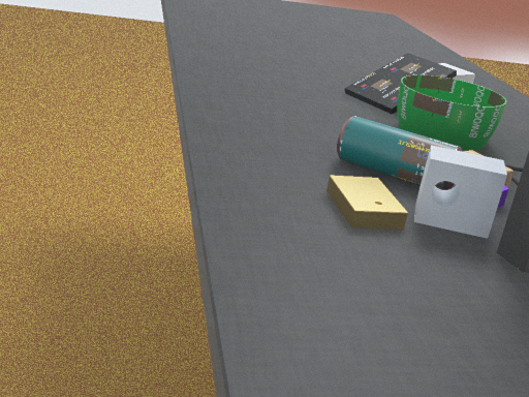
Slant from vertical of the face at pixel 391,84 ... 68°
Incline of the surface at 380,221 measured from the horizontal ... 90°
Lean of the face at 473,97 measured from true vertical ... 4°
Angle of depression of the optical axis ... 24°
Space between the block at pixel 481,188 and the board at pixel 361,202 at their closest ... 1.8 cm
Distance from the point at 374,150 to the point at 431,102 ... 16.4 cm
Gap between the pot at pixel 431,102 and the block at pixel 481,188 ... 20.4 cm
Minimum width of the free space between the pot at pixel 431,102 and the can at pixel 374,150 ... 11.0 cm
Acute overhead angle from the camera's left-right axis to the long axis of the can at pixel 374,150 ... 29°
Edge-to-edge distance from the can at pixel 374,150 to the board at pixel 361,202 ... 4.5 cm
